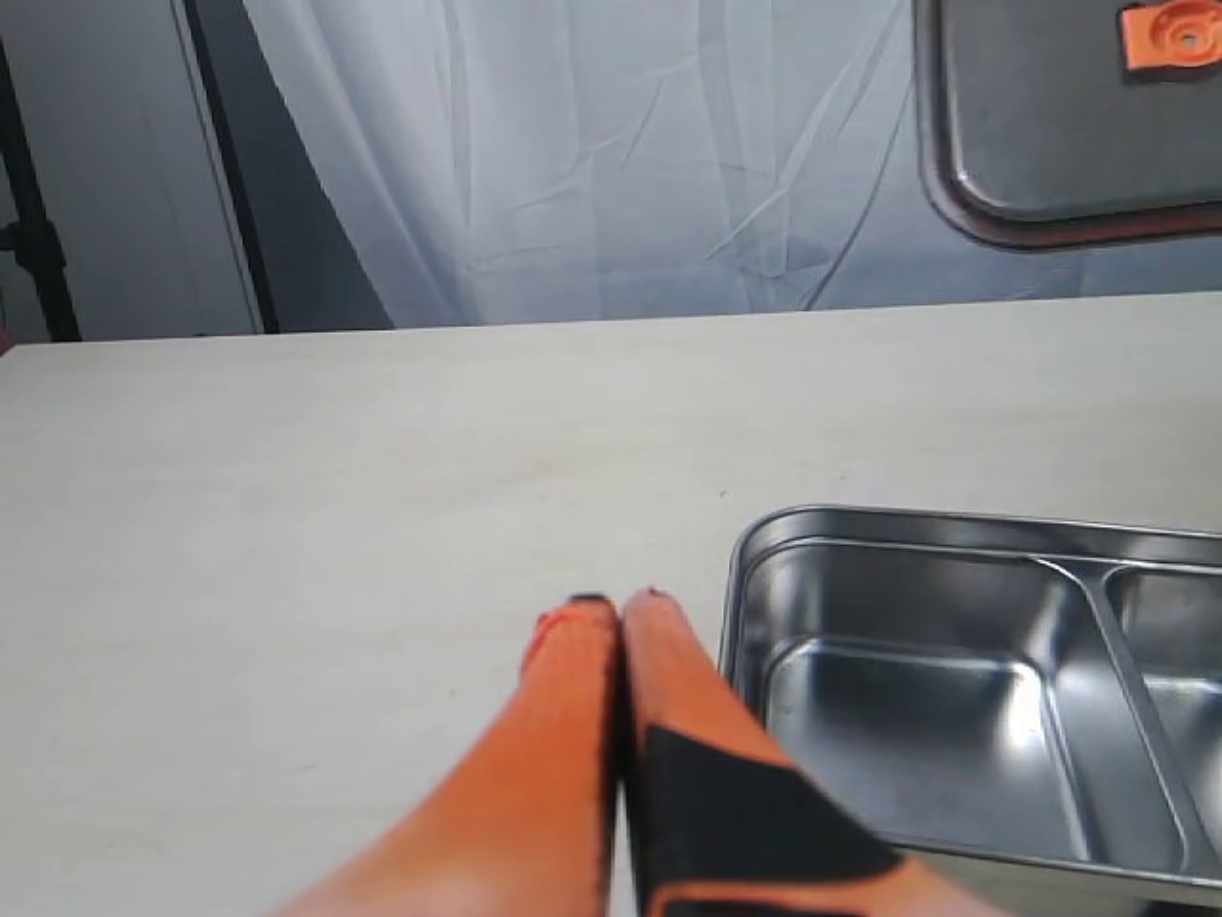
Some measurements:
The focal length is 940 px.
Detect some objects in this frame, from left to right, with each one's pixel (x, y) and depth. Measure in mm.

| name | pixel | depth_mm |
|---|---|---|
| black metal pole | [35, 243] | 920 |
| white plastic curtain | [482, 161] | 732 |
| silver metal divided tray | [1045, 696] | 369 |

